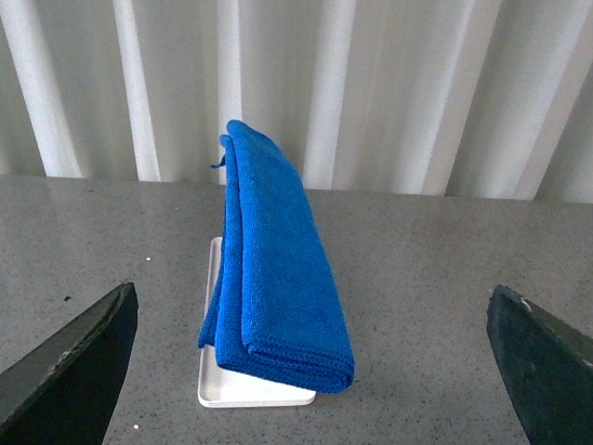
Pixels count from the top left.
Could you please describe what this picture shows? A folded blue cloth that looks like a towel is draped over a white tray-like object on a grey surface, with a pale curtain behind and two dark gripper fingers at the sides.
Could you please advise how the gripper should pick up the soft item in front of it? Gently pinch a fold of the fabric and lift it slowly.
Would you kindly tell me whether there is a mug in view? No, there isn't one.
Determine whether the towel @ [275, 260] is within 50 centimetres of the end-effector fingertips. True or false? True
